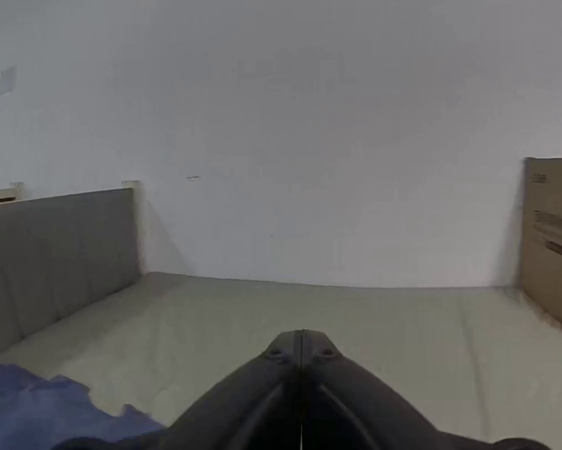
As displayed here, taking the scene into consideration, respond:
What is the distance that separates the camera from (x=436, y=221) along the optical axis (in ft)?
3.410

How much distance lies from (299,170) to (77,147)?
1.072 m

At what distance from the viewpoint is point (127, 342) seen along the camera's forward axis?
71.9 cm

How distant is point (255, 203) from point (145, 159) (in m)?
0.508

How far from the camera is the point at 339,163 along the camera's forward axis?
42.34 inches

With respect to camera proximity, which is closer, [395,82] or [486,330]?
[486,330]

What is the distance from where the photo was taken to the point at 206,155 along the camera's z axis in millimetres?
1168

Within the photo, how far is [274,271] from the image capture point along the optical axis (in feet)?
3.914

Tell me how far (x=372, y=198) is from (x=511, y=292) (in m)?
0.638

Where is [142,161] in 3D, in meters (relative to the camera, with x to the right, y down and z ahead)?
(-0.582, -0.257, 1.229)

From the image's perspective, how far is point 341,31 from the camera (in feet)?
3.238

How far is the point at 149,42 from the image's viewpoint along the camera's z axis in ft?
3.723

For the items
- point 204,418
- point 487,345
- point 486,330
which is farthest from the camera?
point 486,330

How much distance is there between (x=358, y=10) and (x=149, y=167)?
1022 millimetres

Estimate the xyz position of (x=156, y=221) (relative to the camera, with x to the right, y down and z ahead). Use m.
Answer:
(-0.520, -0.011, 1.262)

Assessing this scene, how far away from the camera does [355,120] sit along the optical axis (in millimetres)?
1038

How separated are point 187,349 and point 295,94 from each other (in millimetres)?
883

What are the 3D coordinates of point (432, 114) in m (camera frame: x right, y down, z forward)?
(0.524, -0.379, 0.975)

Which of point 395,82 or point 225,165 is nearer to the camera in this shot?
point 395,82

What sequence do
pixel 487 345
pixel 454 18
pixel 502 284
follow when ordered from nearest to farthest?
1. pixel 487 345
2. pixel 454 18
3. pixel 502 284

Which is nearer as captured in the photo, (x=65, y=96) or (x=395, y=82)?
(x=395, y=82)

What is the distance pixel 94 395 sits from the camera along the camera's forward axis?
1.650 ft

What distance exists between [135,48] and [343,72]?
35.53 inches
